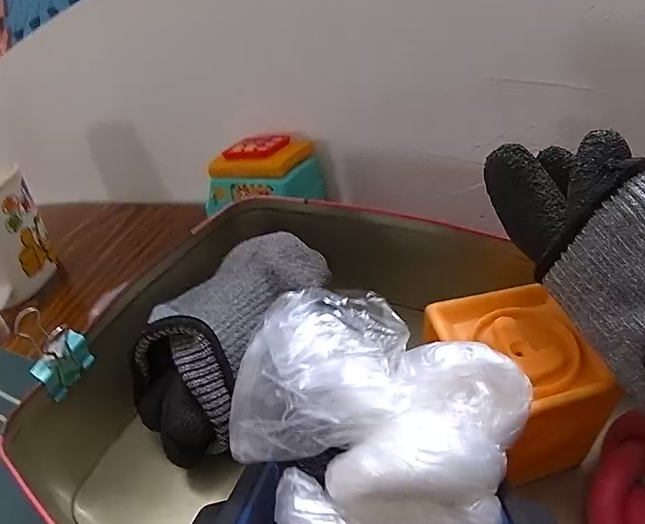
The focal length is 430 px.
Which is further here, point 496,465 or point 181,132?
point 181,132

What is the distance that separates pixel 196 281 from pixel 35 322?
0.582ft

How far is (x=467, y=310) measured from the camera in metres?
0.14

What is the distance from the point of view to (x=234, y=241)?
224 millimetres

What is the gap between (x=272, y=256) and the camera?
17.4cm

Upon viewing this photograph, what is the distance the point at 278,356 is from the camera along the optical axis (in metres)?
0.09

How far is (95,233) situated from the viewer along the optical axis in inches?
14.84

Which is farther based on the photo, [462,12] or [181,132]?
[181,132]

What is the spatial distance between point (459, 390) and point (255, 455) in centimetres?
5.0

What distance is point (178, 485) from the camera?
15.2 centimetres

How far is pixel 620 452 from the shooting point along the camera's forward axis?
0.11 metres

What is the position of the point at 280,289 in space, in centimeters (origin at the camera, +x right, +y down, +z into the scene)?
(-1.7, 1.1, 16.9)

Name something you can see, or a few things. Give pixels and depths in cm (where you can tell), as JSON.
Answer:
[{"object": "grey glove", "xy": [243, 295], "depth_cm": 16.7}, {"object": "orange block", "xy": [550, 379], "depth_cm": 11.3}, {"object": "cartoon mug", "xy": [5, 239]}, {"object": "pink-rimmed tin container", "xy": [40, 484], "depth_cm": 12.0}, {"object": "colourful toy block", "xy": [264, 169], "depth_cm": 27.3}, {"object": "crumpled clear plastic bag", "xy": [397, 456]}]

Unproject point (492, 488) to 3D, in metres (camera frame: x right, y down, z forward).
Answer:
(0.034, 0.045, 0.073)

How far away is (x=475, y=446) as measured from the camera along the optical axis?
0.07m

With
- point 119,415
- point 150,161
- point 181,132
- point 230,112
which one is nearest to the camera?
point 119,415

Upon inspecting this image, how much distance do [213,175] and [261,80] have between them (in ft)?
0.25

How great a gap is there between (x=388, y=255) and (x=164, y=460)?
0.14 m
